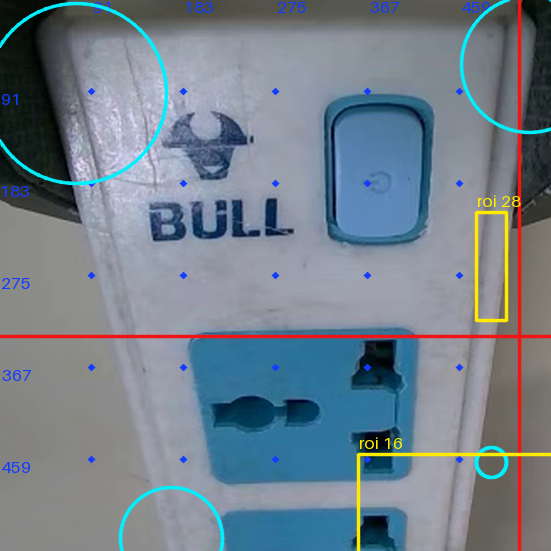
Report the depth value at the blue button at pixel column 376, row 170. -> 7.6cm
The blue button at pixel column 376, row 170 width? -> 1.1cm
